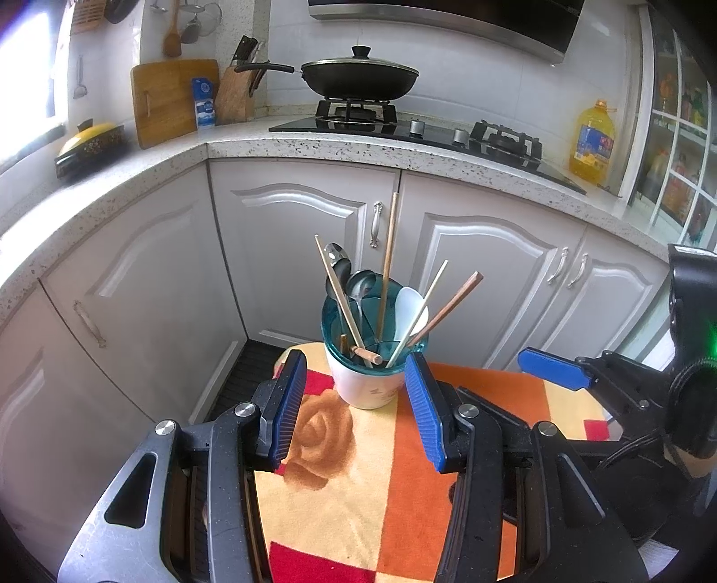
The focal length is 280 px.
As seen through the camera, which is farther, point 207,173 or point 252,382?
point 252,382

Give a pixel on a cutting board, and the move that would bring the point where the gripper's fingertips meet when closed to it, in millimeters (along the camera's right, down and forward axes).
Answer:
(168, 99), offset (-569, -630, 410)

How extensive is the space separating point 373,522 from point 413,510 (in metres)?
0.049

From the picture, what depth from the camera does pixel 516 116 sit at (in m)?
0.745

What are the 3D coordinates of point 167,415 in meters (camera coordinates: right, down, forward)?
(-0.475, 0.308, 0.533)

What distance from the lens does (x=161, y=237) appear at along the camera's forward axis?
0.466 metres

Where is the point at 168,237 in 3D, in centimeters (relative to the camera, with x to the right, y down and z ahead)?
(-39.8, -11.9, 48.7)

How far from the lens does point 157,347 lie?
1.633 feet

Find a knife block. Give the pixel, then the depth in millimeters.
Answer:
[233, 94], 688 millimeters

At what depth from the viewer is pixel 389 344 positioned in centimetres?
33.2

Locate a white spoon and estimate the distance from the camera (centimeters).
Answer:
[410, 310], 31.9 centimeters

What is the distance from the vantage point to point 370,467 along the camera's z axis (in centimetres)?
29.0

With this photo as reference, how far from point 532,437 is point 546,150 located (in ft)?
3.844

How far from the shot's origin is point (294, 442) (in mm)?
307

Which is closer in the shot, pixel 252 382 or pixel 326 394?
pixel 326 394

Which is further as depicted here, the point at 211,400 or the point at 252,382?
the point at 252,382

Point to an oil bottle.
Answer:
(592, 144)

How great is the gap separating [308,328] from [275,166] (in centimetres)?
49.8

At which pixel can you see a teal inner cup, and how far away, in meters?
[334, 321], 0.321 meters

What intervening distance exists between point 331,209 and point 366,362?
1.236 ft

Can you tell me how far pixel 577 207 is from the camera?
1.344 ft

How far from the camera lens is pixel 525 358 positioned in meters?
0.167

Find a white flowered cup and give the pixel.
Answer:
(365, 388)
